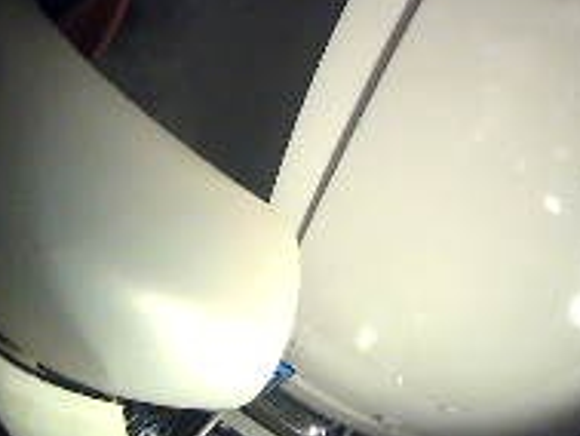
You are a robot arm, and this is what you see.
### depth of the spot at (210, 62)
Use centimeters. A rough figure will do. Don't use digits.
Twenty-nine centimetres

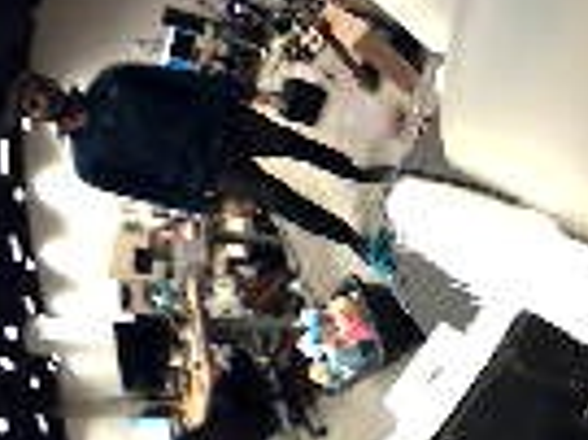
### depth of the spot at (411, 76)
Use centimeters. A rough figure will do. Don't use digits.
One hundred fifty-four centimetres

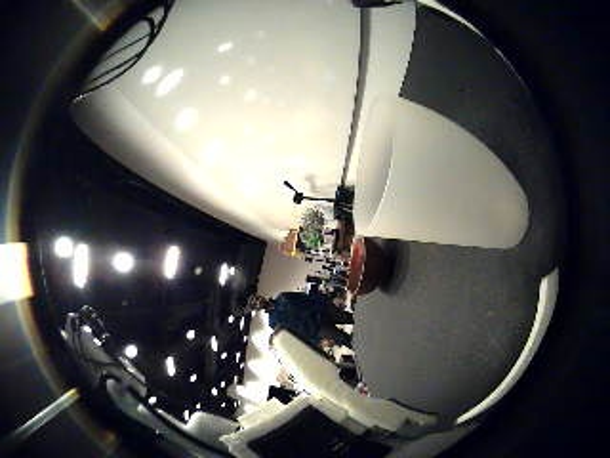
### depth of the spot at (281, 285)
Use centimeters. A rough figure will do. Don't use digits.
Six hundred fifty-one centimetres

